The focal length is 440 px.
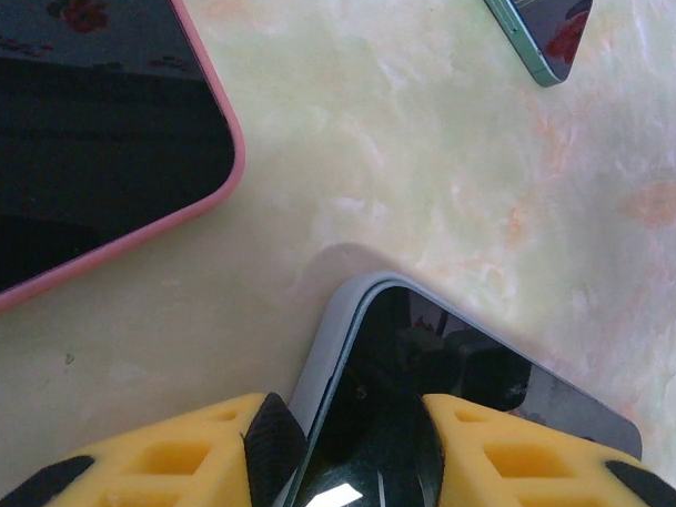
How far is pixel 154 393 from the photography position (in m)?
0.085

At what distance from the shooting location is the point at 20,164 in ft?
0.221

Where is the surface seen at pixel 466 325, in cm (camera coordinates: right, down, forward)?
(3.6, 2.0, 12.2)

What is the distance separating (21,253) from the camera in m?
0.067

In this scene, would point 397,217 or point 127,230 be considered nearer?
point 127,230

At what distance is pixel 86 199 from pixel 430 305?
82mm

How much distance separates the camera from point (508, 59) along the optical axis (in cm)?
17.0

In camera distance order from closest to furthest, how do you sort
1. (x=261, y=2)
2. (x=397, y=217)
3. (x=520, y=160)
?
(x=261, y=2), (x=397, y=217), (x=520, y=160)

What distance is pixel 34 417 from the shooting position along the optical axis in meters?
0.074

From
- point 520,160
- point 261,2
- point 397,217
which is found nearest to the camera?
point 261,2

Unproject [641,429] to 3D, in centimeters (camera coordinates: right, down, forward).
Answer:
(15.2, 8.8, 21.6)

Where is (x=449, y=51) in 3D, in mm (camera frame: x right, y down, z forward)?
(38, -69, 148)

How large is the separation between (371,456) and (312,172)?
71mm

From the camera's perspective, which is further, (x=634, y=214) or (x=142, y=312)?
(x=634, y=214)

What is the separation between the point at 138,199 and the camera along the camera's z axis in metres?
0.077

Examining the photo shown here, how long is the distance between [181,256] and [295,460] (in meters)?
0.049

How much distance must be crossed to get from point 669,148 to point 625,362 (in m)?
0.153

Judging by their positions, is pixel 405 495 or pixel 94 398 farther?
pixel 405 495

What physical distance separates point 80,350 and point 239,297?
32 millimetres

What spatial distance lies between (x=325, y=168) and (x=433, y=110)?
0.163 ft

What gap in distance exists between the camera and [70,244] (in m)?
0.070

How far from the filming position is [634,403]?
213 mm

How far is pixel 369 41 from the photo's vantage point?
126mm
